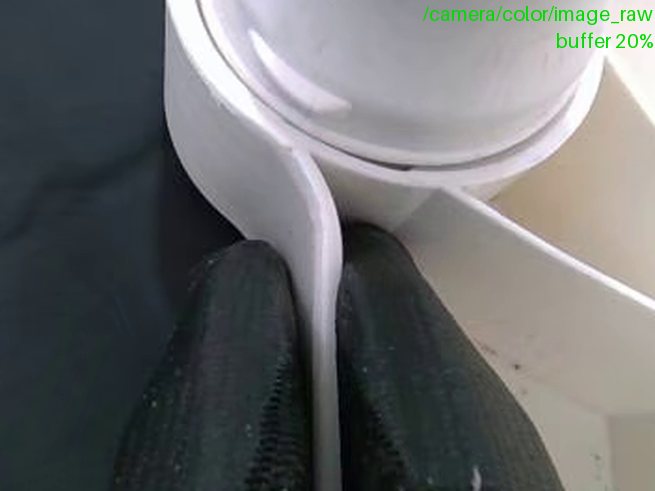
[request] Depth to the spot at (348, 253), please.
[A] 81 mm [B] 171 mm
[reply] A
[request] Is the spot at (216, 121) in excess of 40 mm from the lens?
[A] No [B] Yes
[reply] B
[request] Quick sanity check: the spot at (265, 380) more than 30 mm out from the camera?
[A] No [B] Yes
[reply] B
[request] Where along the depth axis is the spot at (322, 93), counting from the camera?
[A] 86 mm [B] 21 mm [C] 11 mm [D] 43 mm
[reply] A
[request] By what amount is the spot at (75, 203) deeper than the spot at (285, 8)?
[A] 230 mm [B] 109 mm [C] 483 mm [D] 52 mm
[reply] D
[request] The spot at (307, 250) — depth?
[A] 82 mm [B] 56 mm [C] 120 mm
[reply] A
